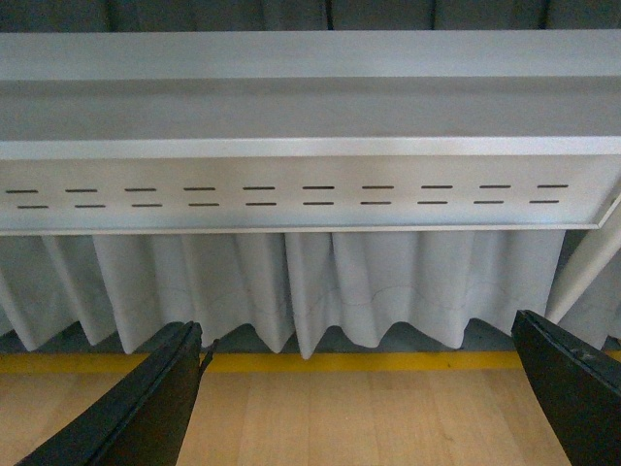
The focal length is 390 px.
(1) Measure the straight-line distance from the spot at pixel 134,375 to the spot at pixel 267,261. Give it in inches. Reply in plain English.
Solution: Roughly 24.5 in in a straight line.
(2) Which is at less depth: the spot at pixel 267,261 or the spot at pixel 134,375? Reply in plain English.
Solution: Going with the spot at pixel 134,375.
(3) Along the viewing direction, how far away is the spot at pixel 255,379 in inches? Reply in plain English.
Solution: Approximately 31.4 in.
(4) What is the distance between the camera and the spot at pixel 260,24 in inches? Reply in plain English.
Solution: Approximately 21.4 in.
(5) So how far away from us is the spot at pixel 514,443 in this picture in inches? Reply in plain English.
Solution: Looks like 26.5 in.
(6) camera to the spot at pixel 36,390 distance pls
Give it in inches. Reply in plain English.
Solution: About 31.2 in.
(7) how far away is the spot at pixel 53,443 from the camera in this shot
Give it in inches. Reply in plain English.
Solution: It's about 2.5 in away.
